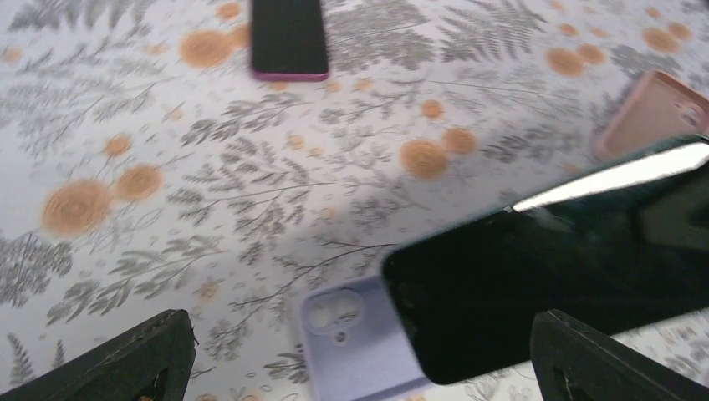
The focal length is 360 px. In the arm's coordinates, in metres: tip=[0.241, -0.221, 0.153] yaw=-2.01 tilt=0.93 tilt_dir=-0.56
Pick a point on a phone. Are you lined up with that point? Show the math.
Phone: pixel (552, 276)
Going straight down, the gripper lands at: (327, 363)
Gap right in the image: about 0.088 m
Gap up in the image: about 0.028 m
Image right, in the arm's axes = (cos(yaw), sin(yaw)) = (cos(-2.01), sin(-2.01)) = (-0.425, -0.905)
Image up, in the arm's axes = (-sin(yaw), cos(yaw)) = (0.905, -0.425)
Move = gap right * image right + gap up * image up = 0.088 * (-0.425, -0.905) + 0.028 * (0.905, -0.425) = (-0.012, -0.092) m
Goal = tip + move = (0.241, -0.221) + (-0.012, -0.092) = (0.229, -0.313) m
Length of the move = sqrt((-0.012)^2 + (-0.092)^2) = 0.093 m
Lined up (within 0.02 m)? 0.093 >= 0.02, so no
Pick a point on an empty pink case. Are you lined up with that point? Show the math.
Empty pink case: pixel (660, 113)
Going straight down, the gripper lands at: (327, 363)
Gap right in the image: about 0.325 m
Gap up in the image: about 0.230 m
Image right, in the arm's axes = (cos(yaw), sin(yaw)) = (cos(-2.01), sin(-2.01)) = (-0.425, -0.905)
Image up, in the arm's axes = (-sin(yaw), cos(yaw)) = (0.905, -0.425)
Move = gap right * image right + gap up * image up = 0.325 * (-0.425, -0.905) + 0.230 * (0.905, -0.425) = (0.070, -0.392) m
Goal = tip + move = (0.241, -0.221) + (0.070, -0.392) = (0.311, -0.613) m
Length of the move = sqrt(0.070^2 + (-0.392)^2) = 0.398 m
Lined up (within 0.02 m)? 0.398 >= 0.02, so no
